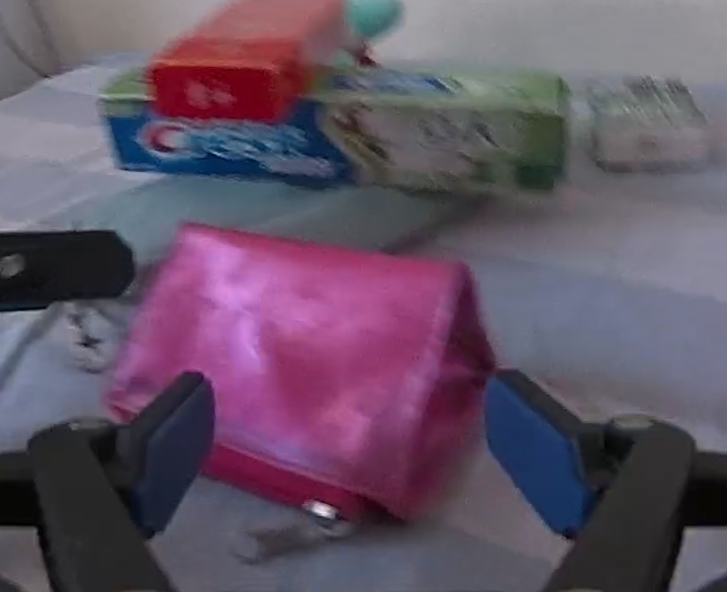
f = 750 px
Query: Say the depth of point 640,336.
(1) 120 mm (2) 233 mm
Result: (2) 233 mm
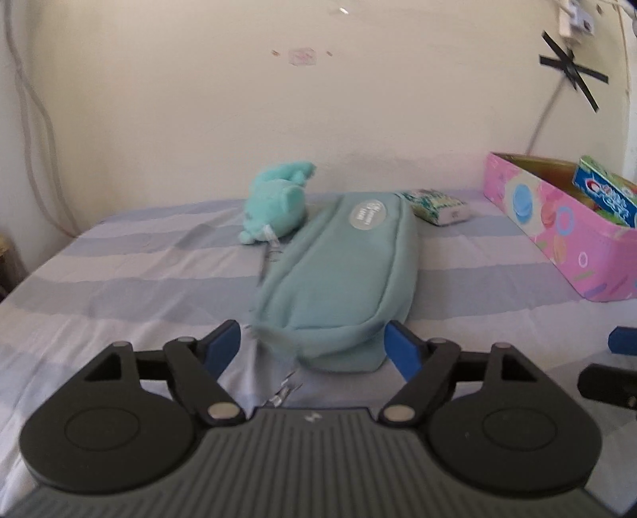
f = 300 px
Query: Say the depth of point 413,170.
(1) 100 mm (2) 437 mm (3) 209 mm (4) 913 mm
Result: (2) 437 mm
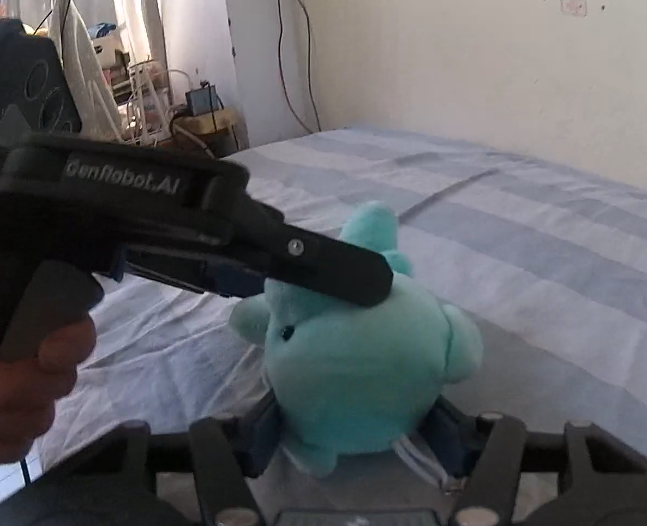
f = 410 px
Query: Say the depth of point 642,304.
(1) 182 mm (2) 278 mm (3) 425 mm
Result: (1) 182 mm
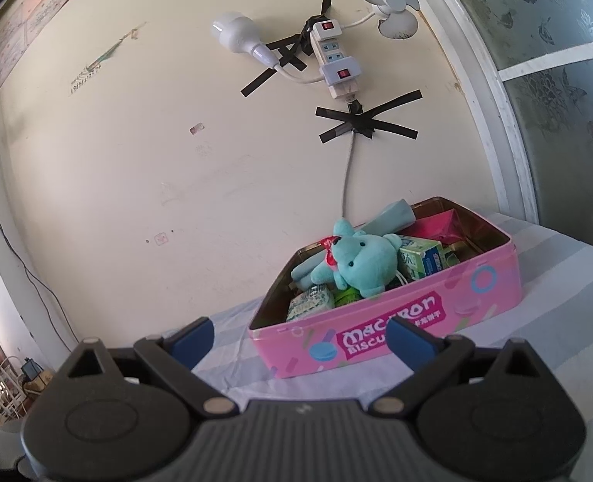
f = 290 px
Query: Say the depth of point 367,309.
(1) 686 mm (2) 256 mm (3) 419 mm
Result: (2) 256 mm
